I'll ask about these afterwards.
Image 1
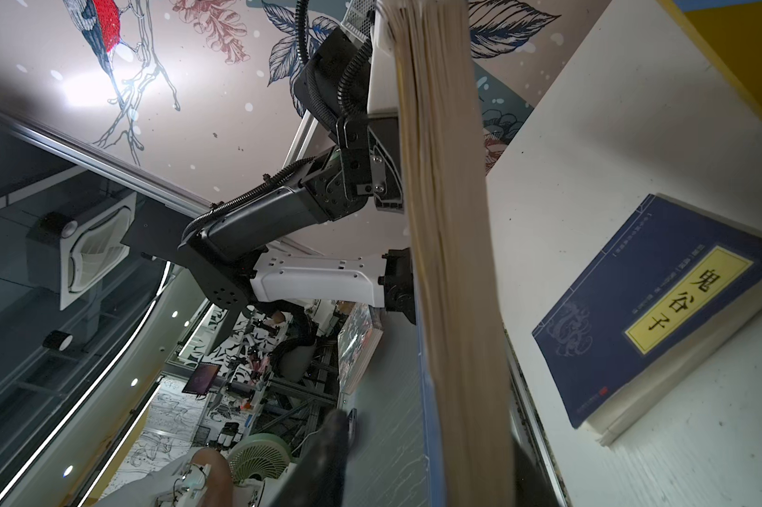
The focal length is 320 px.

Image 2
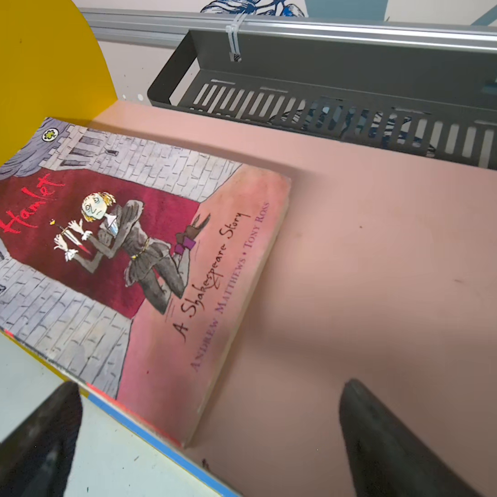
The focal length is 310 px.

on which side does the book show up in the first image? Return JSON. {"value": "right"}
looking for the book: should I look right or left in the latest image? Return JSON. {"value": "left"}
